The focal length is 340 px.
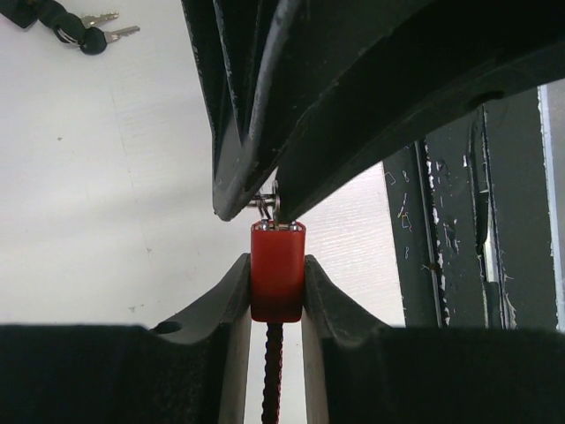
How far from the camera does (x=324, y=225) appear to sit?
0.338 meters

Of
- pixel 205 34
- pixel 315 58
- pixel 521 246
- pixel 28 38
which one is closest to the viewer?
pixel 315 58

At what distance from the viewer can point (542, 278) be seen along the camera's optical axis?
353 mm

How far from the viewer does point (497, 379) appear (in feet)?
0.102

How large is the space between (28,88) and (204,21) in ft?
0.971

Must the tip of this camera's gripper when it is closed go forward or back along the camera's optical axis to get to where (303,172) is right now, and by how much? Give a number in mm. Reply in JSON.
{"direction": "back", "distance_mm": 38}

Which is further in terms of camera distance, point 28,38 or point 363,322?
point 28,38

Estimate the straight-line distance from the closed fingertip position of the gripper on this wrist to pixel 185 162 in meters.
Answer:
0.206

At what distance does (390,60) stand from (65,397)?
0.086 meters

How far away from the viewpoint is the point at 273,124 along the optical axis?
7.8cm

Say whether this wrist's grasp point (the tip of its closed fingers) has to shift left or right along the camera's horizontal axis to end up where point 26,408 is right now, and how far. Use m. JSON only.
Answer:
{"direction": "left", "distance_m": 0.019}

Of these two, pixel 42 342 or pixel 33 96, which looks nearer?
pixel 42 342

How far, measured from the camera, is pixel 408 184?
35.5cm

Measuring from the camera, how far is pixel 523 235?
0.347 metres

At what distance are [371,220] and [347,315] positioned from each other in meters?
0.268

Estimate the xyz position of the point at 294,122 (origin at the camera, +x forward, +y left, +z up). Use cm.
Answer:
(7.8, -0.2, 2.1)

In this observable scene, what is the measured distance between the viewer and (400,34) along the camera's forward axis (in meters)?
0.079

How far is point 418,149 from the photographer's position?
0.347 m

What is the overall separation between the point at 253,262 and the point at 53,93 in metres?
0.305

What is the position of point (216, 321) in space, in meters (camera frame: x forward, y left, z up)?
(0.077, 0.015, -0.024)

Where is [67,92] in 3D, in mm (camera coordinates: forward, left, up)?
(307, 196, 112)

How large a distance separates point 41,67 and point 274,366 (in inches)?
13.33

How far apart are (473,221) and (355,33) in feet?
1.121

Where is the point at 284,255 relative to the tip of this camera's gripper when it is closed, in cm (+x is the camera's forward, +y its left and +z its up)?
(-3.9, -0.4, 0.6)

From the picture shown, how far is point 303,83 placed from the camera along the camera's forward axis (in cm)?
6.7

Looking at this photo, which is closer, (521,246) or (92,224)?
(92,224)

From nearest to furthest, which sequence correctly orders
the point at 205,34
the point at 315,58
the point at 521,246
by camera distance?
the point at 315,58
the point at 205,34
the point at 521,246
